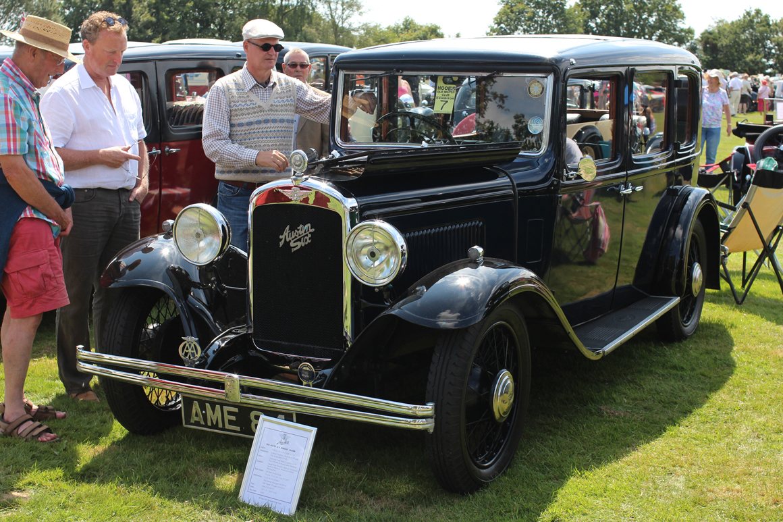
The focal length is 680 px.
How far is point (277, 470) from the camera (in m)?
2.531
